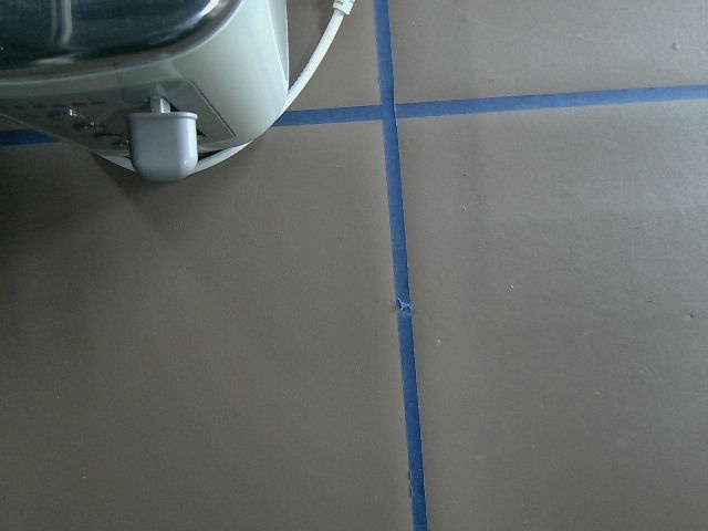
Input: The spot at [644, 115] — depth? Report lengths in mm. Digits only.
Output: 360
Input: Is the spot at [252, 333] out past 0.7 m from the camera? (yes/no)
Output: no
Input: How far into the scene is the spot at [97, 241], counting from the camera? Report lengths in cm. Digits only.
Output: 33.9
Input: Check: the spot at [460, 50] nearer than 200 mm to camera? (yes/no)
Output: no
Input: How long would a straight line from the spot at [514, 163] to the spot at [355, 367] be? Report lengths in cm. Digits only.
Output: 17.9
